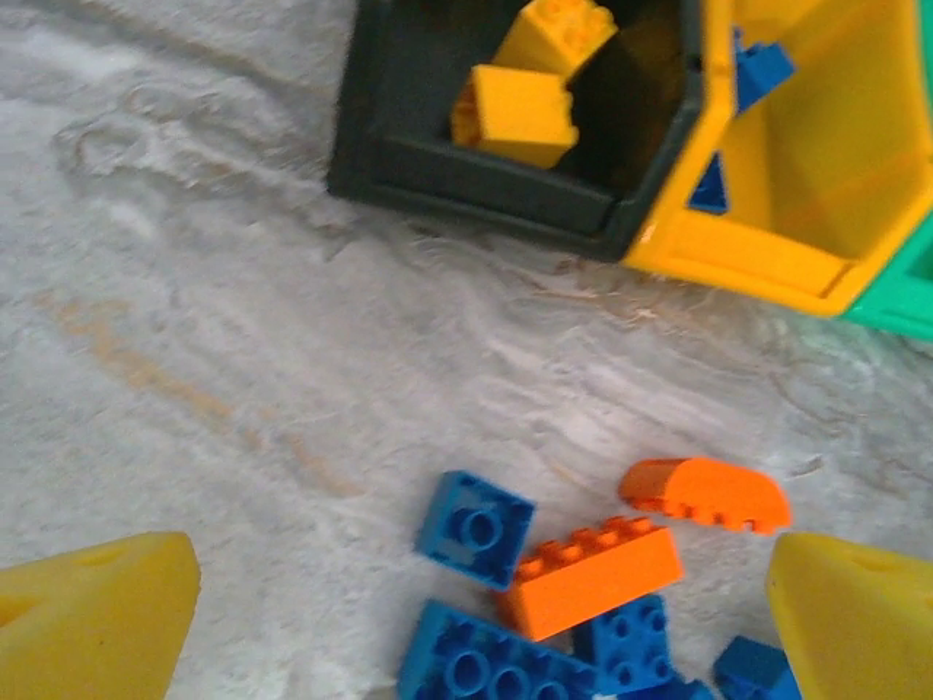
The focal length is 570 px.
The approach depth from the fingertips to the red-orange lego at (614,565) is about 0.081 metres.
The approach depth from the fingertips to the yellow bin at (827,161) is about 0.225 metres.
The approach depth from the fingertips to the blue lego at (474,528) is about 0.088 metres.
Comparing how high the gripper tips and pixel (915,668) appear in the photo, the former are higher.
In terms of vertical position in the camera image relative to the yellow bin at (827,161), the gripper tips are further down.
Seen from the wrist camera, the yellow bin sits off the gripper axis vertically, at 0.036 metres up.
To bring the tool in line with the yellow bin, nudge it right.
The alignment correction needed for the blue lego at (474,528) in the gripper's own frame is 0.002 metres left and 0.073 metres down.
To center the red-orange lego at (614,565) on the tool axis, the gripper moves 0.048 metres right and 0.084 metres down.
